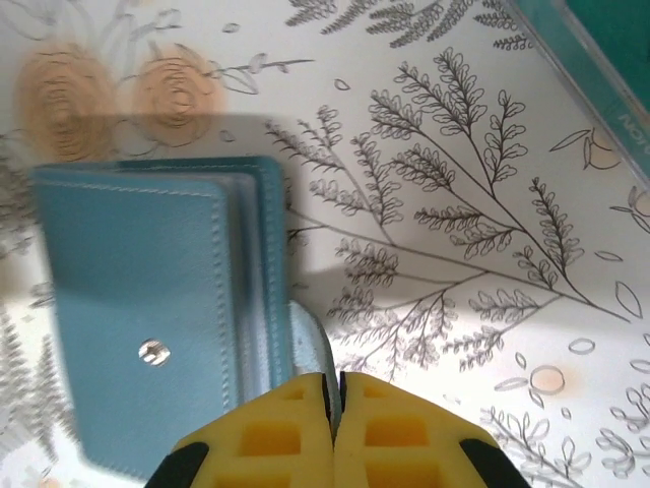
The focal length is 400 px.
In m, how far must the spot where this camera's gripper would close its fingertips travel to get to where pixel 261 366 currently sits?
0.033

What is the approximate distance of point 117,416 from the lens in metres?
0.130

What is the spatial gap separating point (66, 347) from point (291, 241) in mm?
83

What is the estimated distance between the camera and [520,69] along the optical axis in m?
0.097

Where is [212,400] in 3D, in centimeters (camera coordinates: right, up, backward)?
(-3.4, -4.6, -11.5)

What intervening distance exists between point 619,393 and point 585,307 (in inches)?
1.09

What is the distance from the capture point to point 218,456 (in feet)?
0.192

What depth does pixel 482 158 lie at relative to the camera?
104 millimetres

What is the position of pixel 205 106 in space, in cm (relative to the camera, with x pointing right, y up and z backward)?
(-3.7, 4.1, -11.9)

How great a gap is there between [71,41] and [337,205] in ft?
0.326

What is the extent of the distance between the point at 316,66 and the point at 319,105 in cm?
1.0

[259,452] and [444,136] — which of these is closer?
[259,452]

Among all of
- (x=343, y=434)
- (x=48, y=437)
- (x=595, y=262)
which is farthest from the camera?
(x=48, y=437)

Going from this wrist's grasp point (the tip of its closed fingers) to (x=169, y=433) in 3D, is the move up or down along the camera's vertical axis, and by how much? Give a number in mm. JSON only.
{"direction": "down", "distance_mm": 24}

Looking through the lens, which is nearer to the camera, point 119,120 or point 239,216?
point 239,216

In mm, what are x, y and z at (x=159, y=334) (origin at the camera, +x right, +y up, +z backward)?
(-49, -26, -114)

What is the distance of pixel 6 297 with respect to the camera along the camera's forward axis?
156mm

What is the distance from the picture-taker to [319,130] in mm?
113

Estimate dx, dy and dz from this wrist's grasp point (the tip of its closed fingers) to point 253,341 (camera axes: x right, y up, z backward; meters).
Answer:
(-0.023, 0.007, -0.021)

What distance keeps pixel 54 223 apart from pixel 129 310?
0.034m

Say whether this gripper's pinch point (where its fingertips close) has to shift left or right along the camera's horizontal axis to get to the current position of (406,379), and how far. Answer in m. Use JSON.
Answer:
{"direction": "right", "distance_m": 0.024}

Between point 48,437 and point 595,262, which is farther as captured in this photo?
point 48,437

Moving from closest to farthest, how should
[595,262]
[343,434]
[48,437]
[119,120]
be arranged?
[343,434]
[595,262]
[119,120]
[48,437]

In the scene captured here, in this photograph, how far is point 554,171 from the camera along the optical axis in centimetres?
10.1

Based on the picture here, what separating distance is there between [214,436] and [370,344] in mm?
68

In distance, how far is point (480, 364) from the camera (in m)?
0.118

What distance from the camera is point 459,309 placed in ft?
0.378
